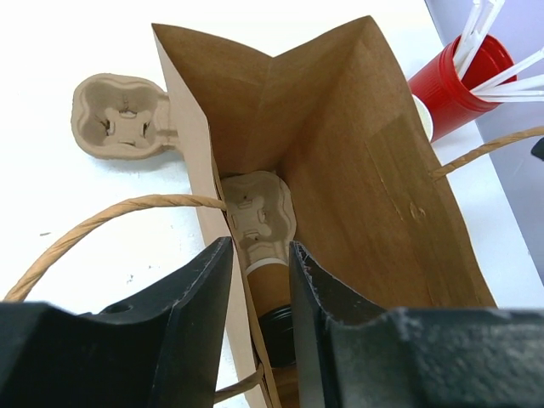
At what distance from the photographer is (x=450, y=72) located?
1.376 ft

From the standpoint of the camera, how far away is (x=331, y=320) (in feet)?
0.21

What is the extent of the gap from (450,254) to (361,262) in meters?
0.12

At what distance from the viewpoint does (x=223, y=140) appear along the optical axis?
27.8 cm

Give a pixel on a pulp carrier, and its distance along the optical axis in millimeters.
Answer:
(260, 217), 437 millimeters

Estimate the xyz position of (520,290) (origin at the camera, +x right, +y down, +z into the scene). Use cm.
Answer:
(42.1, 13.8, 55.4)

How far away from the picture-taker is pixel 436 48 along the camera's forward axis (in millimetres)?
626

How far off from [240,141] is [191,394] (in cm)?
22.9

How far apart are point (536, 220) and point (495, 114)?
207mm

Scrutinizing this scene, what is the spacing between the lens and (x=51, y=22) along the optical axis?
450 mm

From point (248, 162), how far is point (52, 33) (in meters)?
0.34

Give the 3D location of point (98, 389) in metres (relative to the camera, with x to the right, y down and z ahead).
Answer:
(-0.024, 0.025, 0.046)

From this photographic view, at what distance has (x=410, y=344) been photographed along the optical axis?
0.03 m

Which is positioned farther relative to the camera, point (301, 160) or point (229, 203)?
point (229, 203)

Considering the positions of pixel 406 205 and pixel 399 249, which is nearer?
pixel 406 205

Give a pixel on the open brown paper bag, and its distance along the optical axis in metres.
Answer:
(374,169), 0.224 metres

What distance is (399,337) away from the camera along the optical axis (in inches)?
1.26

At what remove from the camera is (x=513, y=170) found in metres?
0.61

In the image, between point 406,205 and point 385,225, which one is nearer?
point 406,205

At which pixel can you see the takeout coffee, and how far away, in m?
(274, 297), 0.358 m
